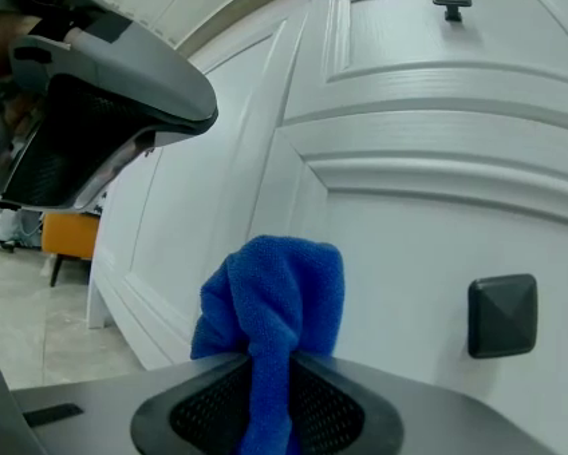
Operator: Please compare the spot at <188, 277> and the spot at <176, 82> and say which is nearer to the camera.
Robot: The spot at <176, 82>
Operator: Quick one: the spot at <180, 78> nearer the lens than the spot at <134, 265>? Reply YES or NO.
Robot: YES
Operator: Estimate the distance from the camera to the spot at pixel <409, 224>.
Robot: Approximately 9.2cm
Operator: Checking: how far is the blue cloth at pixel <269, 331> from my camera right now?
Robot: Approximately 9.0cm
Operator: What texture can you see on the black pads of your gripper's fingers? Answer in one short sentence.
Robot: The black pads have a fine, mesh-like dotted texture.
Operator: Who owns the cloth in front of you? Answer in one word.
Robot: Unknown
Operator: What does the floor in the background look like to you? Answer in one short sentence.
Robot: It is a light greyish-beige tiled floor.
